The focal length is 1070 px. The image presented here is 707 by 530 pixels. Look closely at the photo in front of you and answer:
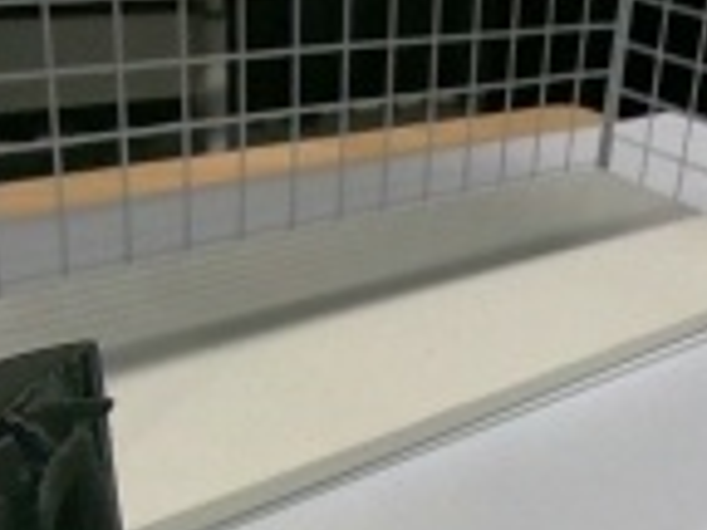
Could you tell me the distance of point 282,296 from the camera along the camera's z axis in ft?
1.424

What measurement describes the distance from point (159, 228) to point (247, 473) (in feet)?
0.709

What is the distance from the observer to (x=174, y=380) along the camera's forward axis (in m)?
0.371

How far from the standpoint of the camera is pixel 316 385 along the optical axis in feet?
1.226

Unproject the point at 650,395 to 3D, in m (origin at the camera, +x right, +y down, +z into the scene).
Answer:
(0.116, 0.050, 0.401)

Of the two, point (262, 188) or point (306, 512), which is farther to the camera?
point (262, 188)

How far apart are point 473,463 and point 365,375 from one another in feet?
0.170

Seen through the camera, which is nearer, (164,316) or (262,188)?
(164,316)

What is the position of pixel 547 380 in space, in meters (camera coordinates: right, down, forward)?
(0.073, 0.043, 0.390)

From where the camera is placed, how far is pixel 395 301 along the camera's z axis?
0.434 metres

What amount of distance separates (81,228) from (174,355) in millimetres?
148

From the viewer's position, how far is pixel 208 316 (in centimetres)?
41.4

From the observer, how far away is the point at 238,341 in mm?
399

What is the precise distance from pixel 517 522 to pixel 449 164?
1.064 ft

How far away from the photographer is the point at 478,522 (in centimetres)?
32.7

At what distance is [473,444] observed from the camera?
1.203 feet

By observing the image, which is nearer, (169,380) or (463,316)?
(169,380)

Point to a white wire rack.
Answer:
(311,76)
